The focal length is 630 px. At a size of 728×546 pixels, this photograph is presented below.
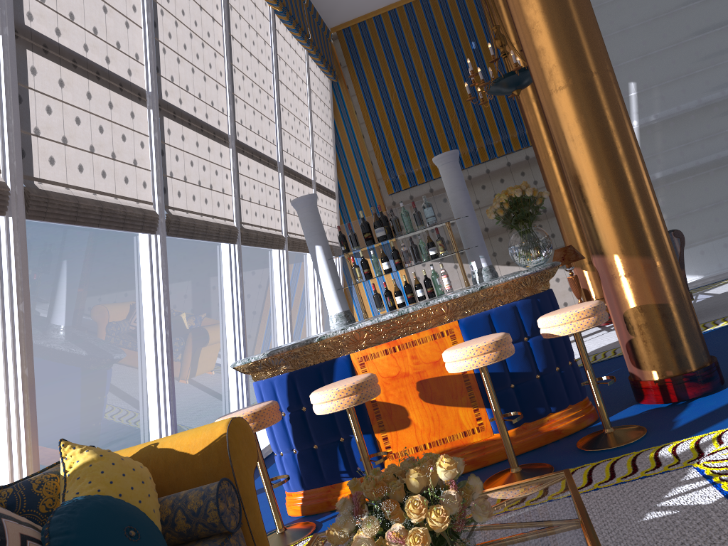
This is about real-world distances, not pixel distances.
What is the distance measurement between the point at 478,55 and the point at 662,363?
24.6 ft

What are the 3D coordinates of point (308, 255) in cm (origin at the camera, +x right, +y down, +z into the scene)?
(-170, -60, 1561)

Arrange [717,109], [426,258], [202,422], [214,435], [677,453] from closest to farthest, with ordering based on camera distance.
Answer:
1. [214,435]
2. [677,453]
3. [426,258]
4. [717,109]
5. [202,422]

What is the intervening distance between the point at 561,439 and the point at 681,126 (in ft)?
24.6

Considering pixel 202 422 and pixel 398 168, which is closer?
pixel 398 168

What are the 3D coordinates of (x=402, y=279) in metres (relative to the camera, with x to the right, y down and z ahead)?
(0.20, 0.00, 5.27)

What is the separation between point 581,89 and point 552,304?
4.52ft

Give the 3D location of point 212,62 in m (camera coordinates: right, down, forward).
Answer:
(-1.57, -2.06, 5.97)

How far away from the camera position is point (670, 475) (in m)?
2.82

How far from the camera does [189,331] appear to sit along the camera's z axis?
85.1 feet

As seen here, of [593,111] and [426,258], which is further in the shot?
[426,258]

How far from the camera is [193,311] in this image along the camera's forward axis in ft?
86.2

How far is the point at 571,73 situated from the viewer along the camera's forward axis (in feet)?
13.1

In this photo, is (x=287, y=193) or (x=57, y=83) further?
(x=287, y=193)

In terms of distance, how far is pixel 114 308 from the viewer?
950 inches

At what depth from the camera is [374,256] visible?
5.15 metres

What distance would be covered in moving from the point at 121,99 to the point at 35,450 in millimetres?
2419

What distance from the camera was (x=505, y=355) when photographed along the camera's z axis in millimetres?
3313

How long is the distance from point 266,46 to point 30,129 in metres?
4.56

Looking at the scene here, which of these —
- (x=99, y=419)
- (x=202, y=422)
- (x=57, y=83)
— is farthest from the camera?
(x=202, y=422)

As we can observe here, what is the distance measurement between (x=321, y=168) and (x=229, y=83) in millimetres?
3587

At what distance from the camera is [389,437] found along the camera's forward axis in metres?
3.89

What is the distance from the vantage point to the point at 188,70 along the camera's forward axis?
547 centimetres
